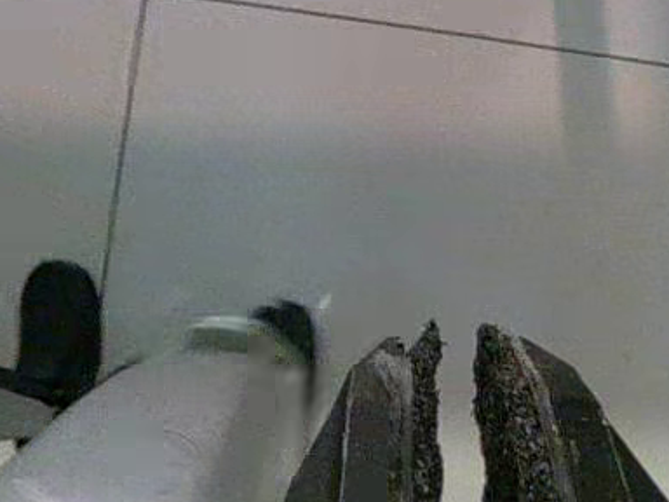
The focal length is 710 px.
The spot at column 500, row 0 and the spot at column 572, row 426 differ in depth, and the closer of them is the spot at column 572, row 426.
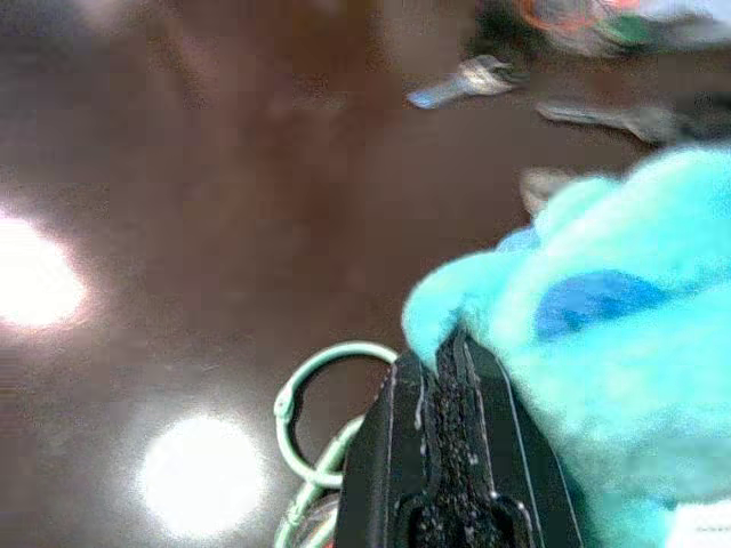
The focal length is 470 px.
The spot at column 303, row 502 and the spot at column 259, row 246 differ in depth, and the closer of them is the spot at column 303, row 502.
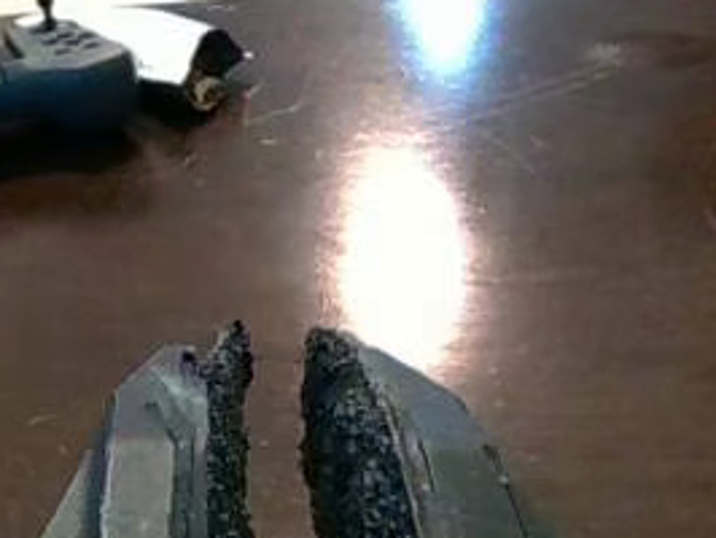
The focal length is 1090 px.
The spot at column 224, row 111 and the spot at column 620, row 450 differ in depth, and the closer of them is the spot at column 620, row 450.
